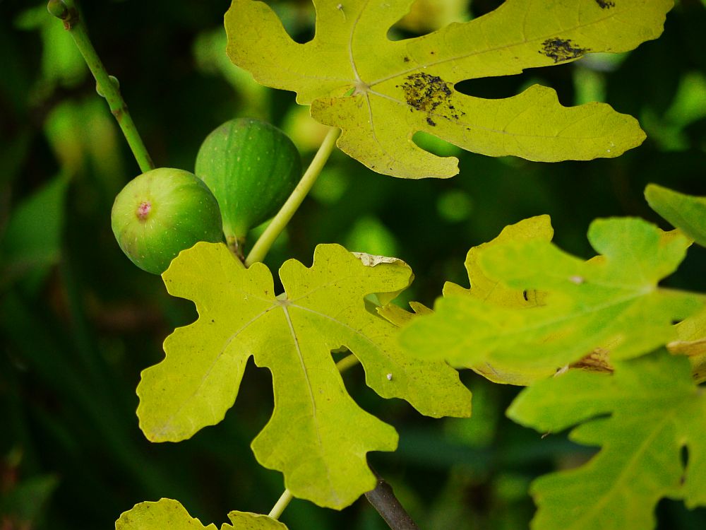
Would you say the yellow-green fig leaf located at (293, 362) is wider than 0.17 m? Return a boolean.
false
How long is the fig fruit cluster in actual size, in meters? Number only.
0.070
What's the camera depth reading for the fig located at (247, 173), in meters? Number only.
0.431
Edge to edge, how wide is the fig located at (247, 173), in meters? Number only.
0.037
Could you estimate how far the fig fruit cluster is from the camera, in meters? Number only.
0.401
The leaf stalk located at (293, 199) width, in meters? Number only.
0.004
